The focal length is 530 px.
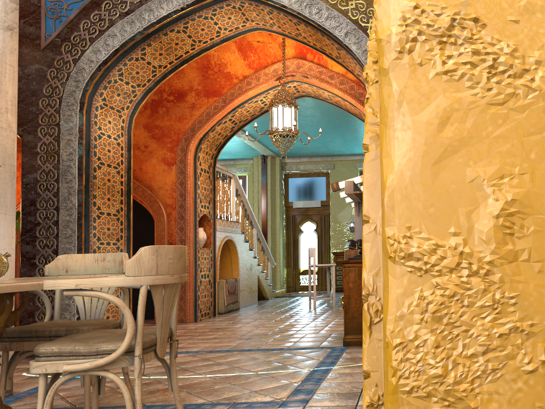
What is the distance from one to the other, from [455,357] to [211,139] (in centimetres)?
1052

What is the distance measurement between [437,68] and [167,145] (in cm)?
1026

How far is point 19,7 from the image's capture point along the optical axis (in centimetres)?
775

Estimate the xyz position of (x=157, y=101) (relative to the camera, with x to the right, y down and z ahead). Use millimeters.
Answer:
(-2053, -1862, 10734)

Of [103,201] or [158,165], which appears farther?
[158,165]

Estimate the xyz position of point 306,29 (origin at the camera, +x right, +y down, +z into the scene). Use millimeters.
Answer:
(415, -2269, 7161)

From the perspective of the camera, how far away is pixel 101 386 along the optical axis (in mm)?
3627

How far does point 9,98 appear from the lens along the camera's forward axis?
5304mm

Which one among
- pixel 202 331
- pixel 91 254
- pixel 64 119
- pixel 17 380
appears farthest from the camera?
pixel 202 331

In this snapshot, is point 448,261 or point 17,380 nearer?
point 448,261

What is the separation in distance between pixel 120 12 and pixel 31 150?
199 centimetres

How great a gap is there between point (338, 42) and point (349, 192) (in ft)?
13.9

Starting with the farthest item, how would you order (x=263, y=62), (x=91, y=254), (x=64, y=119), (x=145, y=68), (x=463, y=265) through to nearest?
(x=263, y=62) → (x=145, y=68) → (x=64, y=119) → (x=91, y=254) → (x=463, y=265)

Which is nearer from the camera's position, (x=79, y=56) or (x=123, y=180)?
(x=79, y=56)

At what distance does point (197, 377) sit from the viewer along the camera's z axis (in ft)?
17.1

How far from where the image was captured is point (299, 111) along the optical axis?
12503 millimetres

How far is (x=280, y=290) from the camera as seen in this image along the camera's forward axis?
53.5 feet

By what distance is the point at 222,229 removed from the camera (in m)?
11.7

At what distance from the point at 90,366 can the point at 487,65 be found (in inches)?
112

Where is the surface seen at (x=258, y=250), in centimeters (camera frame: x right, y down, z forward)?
(-31, 122, 1459)

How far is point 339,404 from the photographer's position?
3.82 meters

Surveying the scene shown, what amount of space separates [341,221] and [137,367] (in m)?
14.7

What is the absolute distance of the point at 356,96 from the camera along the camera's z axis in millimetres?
9771
